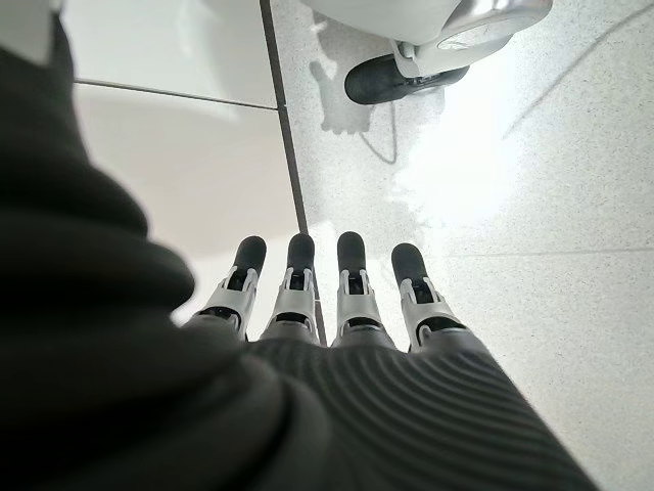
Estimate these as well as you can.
the surface at (578,357)–the surface at (153,51) distance: 29.4 in.
viewer distance to the surface at (429,247): 21.5 in.
the surface at (153,51) distance to camera: 10.3 in.
dist the surface at (242,172) to the surface at (429,247): 14.2 in.
the surface at (242,172) depth (from camera): 14.7 in.
